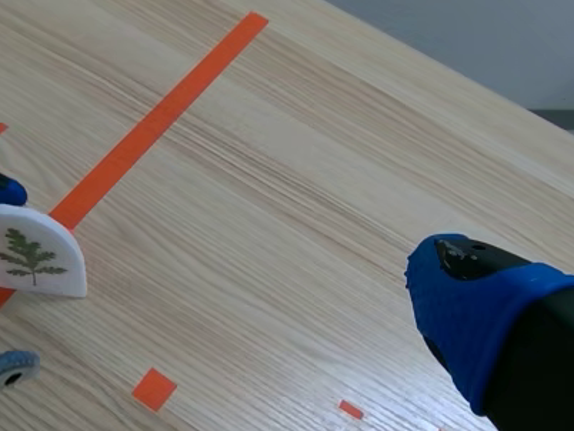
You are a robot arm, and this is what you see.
Query: How much more distant from the viewpoint is pixel (x=159, y=191) than pixel (x=59, y=233)? (Unit: cm)
Result: 11.4
Query: From the camera's point of view, is pixel (x=257, y=338) or the card at (x=30, y=254) farther away?
Result: pixel (x=257, y=338)
Query: How far into the scene is pixel (x=469, y=213), counting from the camera? (Unit: cm)
Result: 44.6
Query: In the actual world, pixel (x=469, y=213) is how far from the card at (x=30, y=254)? (Unit: cm)
Result: 32.0
Query: Give an estimate of the distance between pixel (x=127, y=231) and pixel (x=257, y=338). (Unit: cm)
Result: 11.1
Query: If you stretched a string from pixel (x=471, y=73) straight to pixel (x=159, y=191), how long would it be? (Unit: cm)
Result: 115.8
Query: What is the Euclidean distance between pixel (x=59, y=233) and pixel (x=573, y=73)? (Unit: cm)
Result: 141.8
Query: Which is the closer of the two, pixel (x=471, y=73) or pixel (x=127, y=231)?
Result: pixel (x=127, y=231)
